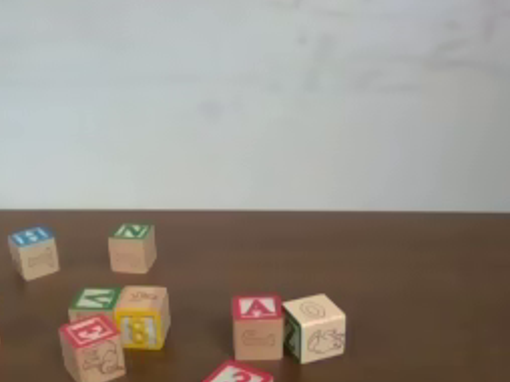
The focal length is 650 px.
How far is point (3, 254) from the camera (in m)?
0.572
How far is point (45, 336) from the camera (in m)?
0.453
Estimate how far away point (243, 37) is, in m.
0.548
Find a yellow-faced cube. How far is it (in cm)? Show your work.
Location: (145, 300)
Opposite edges: (142, 286), (142, 348)
Size in pixels = 348 - 286 = 62 px
Real size ≈ 4.1 cm
Distance from the camera = focal length · real size / size in pixels = 650 · 4.1 / 62 = 43.0 cm
